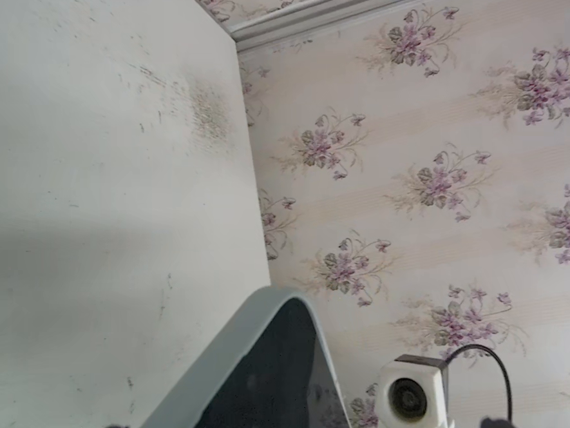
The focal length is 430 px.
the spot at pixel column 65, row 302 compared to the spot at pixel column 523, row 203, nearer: The spot at pixel column 65, row 302
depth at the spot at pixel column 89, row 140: 36.5 cm
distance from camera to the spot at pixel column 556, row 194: 66.4 cm
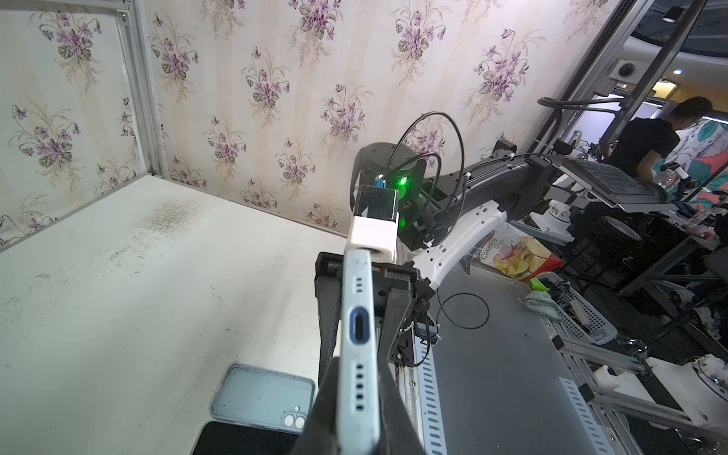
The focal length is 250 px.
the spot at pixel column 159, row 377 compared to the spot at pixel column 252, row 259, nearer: The spot at pixel column 159, row 377
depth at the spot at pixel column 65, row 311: 42.2 cm
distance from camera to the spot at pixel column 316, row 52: 62.3 cm
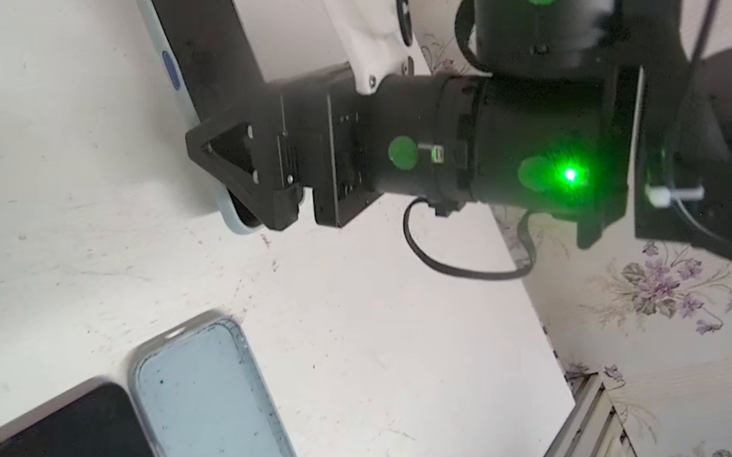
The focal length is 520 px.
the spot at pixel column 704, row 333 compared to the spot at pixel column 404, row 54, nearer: The spot at pixel column 404, row 54
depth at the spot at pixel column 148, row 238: 29.9 cm
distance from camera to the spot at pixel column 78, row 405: 23.8 cm
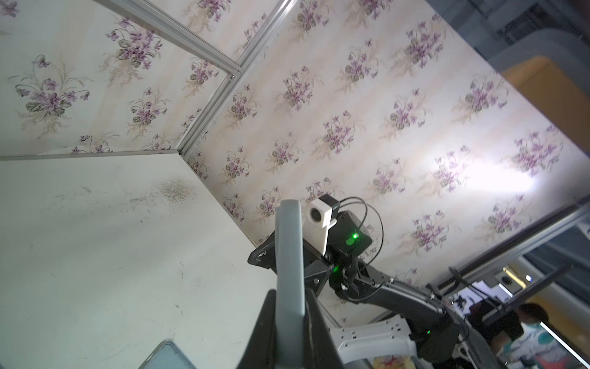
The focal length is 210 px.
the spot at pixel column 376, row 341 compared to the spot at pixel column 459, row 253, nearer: The spot at pixel column 376, row 341
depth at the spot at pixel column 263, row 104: 80.0 cm
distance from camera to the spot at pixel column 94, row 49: 43.9 cm
